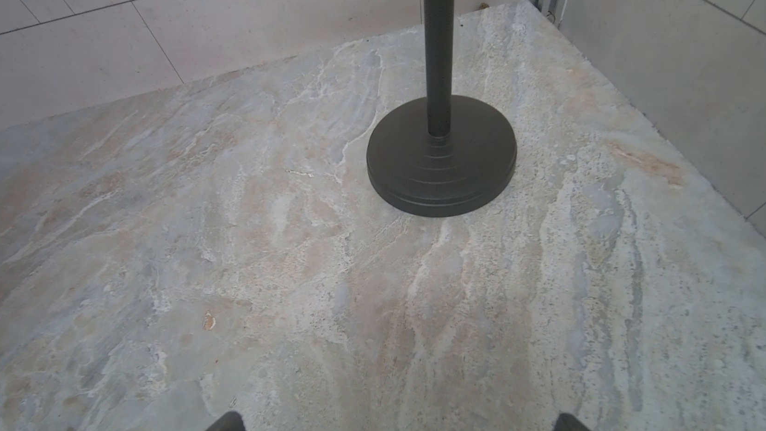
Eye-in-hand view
lateral offset of the black microphone stand seen at (440, 160) from the gripper fingers? Tell me briefly. It comes to 3.1 cm right.
quick one: wrist camera frame, up or down for the fingers to point at the black microphone stand seen at (440, 160)
Tell me briefly. Up.
How far ahead along the tool axis is the black microphone stand seen at (440, 160) from the TCP? Tell me briefly. 16.3 cm along the approach axis.
